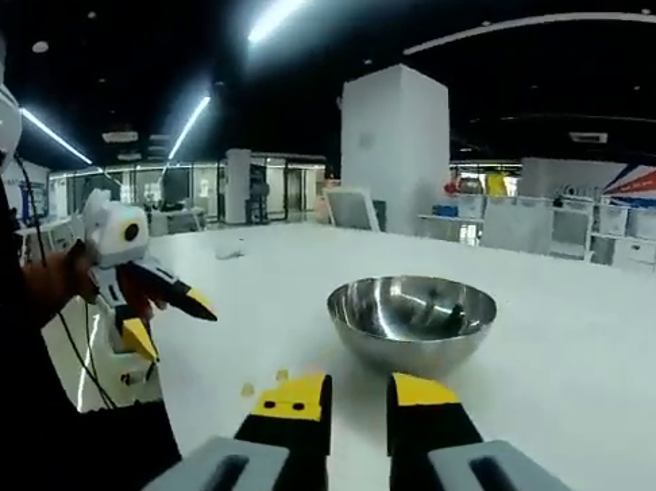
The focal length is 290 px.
Input: Can you measure the bowl at (x=412, y=320) to the spot at (x=250, y=60)? Report lengths in cm. Tell me briefly.
Output: Best guess: 378 cm.
Input: Am I right that the bowl at (x=412, y=320) is closer to the camera than the spot at (x=182, y=96), or not?
Output: Yes.
Input: Give the range difference of the spot at (x=185, y=87) relative to the spot at (x=250, y=60). Report lengths in cm. Tell me briefly.
Output: Estimated 50 cm.
Input: The spot at (x=419, y=323) is it farther from camera than the spot at (x=316, y=250)?
Output: No.
Input: What's the depth to the spot at (x=189, y=73)? Report lengths in cm. Answer in a sentence.
Output: Its depth is about 310 cm.
Input: How far is the spot at (x=408, y=147) from where the picture was taken? Report lengths in cm. Tell me briefly.
Output: Close to 301 cm.
